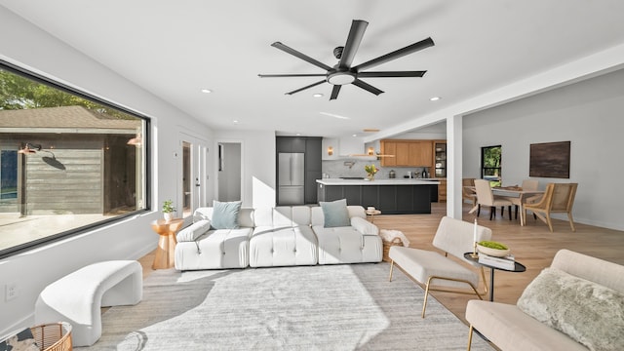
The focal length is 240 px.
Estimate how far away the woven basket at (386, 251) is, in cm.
334.4
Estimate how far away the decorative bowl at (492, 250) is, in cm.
184.6
